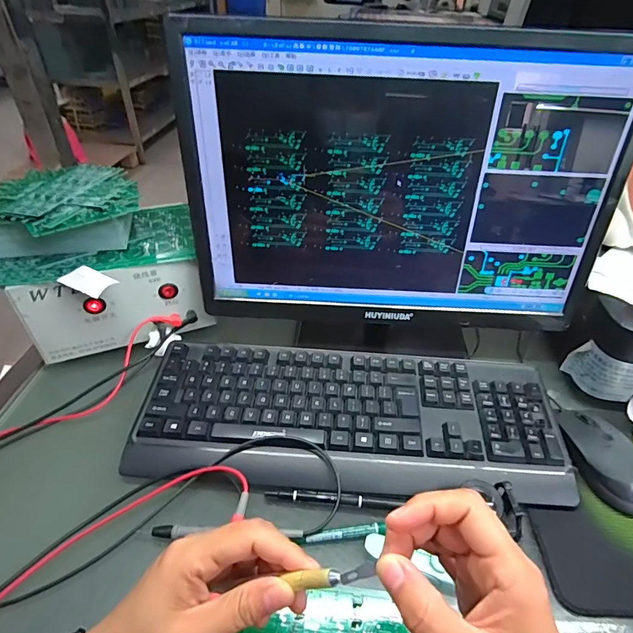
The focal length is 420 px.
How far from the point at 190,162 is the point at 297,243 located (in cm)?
13.4

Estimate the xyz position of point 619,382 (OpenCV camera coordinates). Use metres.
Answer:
(0.351, 0.077, 0.466)

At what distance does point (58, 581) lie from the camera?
1.140ft

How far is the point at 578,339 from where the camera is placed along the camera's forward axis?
1.613 feet

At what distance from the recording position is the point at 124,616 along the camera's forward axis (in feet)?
0.74

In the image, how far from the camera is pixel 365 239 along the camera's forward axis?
0.46 metres

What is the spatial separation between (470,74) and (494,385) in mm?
315

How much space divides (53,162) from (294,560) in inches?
22.91

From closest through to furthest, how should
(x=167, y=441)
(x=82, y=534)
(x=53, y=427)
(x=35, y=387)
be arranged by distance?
(x=82, y=534), (x=167, y=441), (x=53, y=427), (x=35, y=387)

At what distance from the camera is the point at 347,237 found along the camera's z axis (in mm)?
458

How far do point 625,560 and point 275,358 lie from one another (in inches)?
15.35

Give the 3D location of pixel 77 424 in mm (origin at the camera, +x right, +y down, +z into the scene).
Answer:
(-270, 123, 487)

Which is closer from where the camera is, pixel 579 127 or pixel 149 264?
pixel 579 127

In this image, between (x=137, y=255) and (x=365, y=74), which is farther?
(x=137, y=255)

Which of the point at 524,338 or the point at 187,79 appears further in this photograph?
the point at 524,338

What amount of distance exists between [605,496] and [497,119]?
0.38 metres

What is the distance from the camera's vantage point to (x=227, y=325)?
604mm

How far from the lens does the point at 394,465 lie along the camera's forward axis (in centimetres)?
40.2

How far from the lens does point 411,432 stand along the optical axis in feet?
1.39

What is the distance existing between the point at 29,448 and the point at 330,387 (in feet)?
1.07

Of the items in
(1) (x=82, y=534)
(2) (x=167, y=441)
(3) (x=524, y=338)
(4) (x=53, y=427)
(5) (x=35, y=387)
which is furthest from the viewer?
(3) (x=524, y=338)

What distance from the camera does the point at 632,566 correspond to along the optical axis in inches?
14.08

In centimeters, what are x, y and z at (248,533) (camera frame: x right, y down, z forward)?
(-3.8, 12.3, 23.8)
